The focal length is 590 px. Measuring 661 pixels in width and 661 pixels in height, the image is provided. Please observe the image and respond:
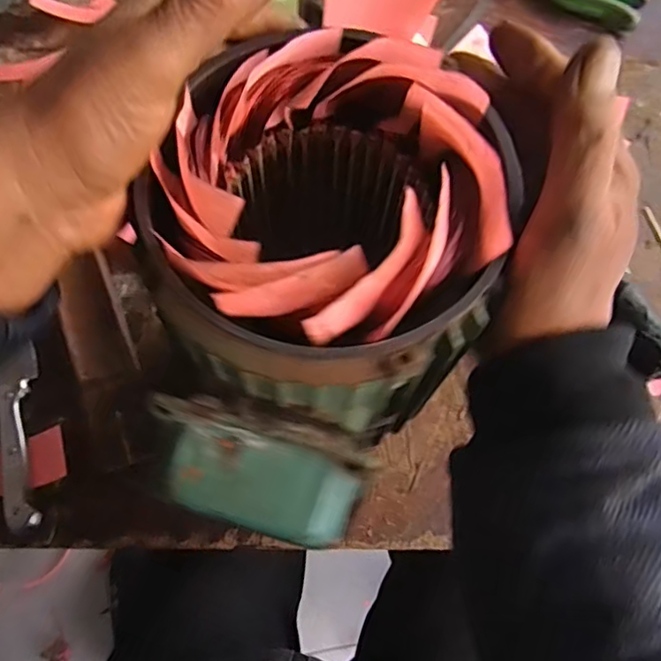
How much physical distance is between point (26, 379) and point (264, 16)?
0.32m

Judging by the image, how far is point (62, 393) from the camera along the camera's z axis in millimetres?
454

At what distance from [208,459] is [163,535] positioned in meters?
0.20

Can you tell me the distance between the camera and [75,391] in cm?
45.0

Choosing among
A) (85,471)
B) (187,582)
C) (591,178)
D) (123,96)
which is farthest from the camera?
(187,582)

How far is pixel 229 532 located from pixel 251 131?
11.27 inches

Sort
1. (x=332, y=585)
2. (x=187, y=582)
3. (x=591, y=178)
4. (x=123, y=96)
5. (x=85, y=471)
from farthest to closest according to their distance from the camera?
(x=332, y=585), (x=187, y=582), (x=85, y=471), (x=591, y=178), (x=123, y=96)

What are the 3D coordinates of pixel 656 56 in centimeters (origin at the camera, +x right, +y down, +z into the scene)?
(32.3, -27.1, 61.6)

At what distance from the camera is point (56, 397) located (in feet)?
1.49

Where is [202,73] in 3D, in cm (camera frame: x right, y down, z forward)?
(-6.0, -12.0, 28.3)

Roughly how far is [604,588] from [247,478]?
6.11 inches

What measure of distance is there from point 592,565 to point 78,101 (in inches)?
10.37

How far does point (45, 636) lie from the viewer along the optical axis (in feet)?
3.03

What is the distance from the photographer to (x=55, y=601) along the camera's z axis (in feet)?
3.06

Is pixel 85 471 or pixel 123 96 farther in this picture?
pixel 85 471

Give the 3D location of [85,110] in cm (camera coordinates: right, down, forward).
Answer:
(-8.8, -7.8, 21.3)

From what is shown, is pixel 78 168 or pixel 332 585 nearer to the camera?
pixel 78 168

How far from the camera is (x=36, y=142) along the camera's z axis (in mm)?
213

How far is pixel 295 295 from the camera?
23.6cm

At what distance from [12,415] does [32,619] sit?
0.69 m

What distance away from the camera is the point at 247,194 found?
1.047 ft

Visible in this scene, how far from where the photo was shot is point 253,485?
0.864ft

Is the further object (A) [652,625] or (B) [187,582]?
(B) [187,582]
